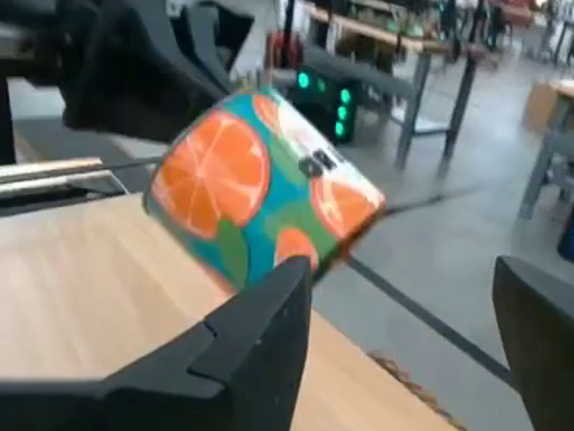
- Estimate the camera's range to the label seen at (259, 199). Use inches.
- 5.9 inches from the camera.
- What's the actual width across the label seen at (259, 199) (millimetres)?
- Something like 59 millimetres.
